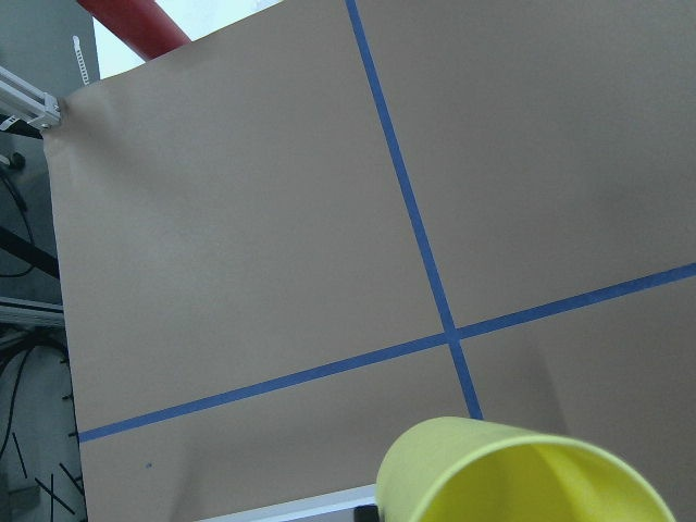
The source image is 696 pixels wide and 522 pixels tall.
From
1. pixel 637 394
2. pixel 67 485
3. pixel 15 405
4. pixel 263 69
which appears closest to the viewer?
pixel 637 394

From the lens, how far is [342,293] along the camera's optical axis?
477mm

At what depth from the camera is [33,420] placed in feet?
4.673

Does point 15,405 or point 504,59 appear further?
point 15,405

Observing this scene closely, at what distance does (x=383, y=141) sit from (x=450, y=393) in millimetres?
244

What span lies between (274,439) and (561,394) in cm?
25.5

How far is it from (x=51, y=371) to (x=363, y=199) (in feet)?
4.366

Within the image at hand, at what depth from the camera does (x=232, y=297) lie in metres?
0.507

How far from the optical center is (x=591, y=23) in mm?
460

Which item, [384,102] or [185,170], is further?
[185,170]

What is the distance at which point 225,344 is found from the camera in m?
0.500

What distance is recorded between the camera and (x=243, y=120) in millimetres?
542

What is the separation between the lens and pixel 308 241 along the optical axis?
49.6 cm

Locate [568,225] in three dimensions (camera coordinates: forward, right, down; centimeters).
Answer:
(43.4, 18.8, -3.3)

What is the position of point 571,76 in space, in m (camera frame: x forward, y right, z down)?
(0.456, 0.201, -0.169)

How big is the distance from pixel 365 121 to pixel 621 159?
0.234 metres

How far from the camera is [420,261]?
18.21 inches

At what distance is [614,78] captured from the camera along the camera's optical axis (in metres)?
0.445

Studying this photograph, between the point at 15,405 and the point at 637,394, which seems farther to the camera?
the point at 15,405

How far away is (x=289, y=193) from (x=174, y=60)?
22.6 cm

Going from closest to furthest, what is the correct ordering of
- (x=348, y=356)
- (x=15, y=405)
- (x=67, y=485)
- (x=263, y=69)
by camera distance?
(x=348, y=356) < (x=263, y=69) < (x=67, y=485) < (x=15, y=405)

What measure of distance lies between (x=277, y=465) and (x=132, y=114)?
0.420m

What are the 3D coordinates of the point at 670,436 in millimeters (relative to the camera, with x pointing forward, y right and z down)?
(385, 246, 132)
